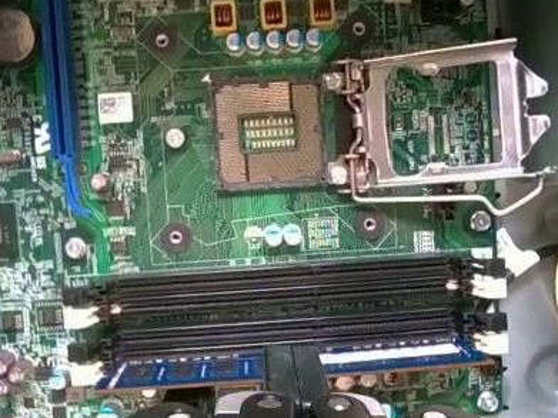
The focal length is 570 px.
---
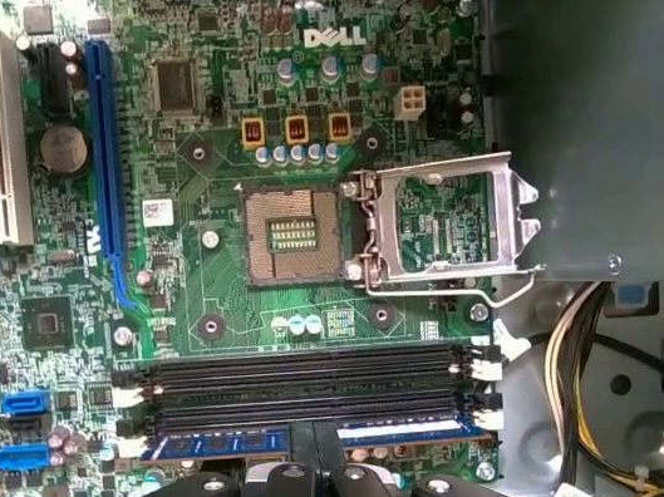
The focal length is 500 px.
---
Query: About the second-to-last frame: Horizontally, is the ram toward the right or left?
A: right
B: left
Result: B
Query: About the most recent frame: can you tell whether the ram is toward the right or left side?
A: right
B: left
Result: B
